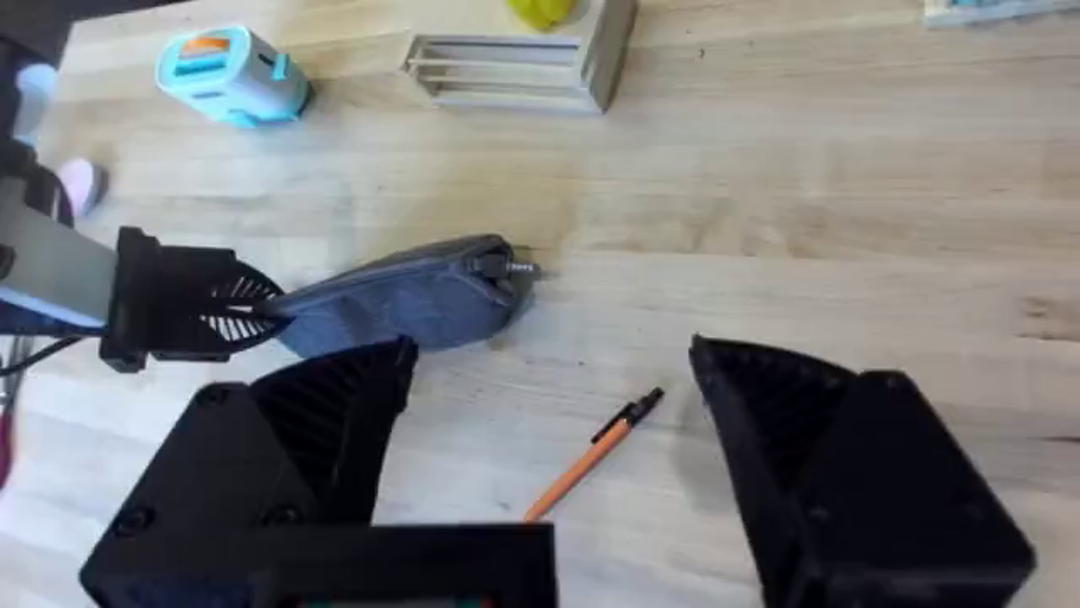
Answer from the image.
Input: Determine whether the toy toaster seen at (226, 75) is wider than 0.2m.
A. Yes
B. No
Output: B.
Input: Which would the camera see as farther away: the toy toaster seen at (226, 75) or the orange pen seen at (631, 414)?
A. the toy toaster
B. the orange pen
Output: A.
